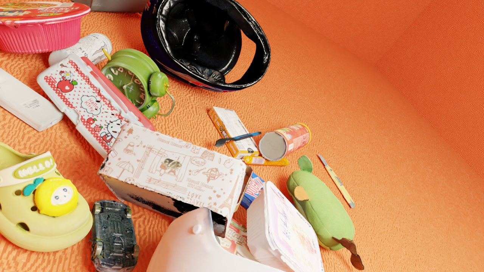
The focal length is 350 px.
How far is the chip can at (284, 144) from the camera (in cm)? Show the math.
Edges: (260, 152), (309, 128)
Physical size across the line of sight ≈ 13.8 cm
Size in the image = √((309 - 260)² + (152 - 128)²) = 55 px
Distance from the camera = focal length · physical size / size in the image = 350 · 13.8 / 55 = 87.8 cm
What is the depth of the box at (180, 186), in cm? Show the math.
Edges: (107, 153), (238, 202)
Physical size across the line of sight ≈ 21.8 cm
Size in the image = √((238 - 107)² + (202 - 153)²) = 140 px
Distance from the camera = focal length · physical size / size in the image = 350 · 21.8 / 140 = 54.5 cm
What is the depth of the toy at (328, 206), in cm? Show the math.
Edges: (295, 170), (360, 269)
Physical size across the line of sight ≈ 24.6 cm
Size in the image = √((360 - 295)² + (269 - 170)²) = 118 px
Distance from the camera = focal length · physical size / size in the image = 350 · 24.6 / 118 = 73.0 cm
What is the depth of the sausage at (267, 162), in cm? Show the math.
Edges: (241, 159), (288, 162)
Physical size across the line of sight ≈ 11.2 cm
Size in the image = √((288 - 241)² + (162 - 159)²) = 47 px
Distance from the camera = focal length · physical size / size in the image = 350 · 11.2 / 47 = 83.4 cm
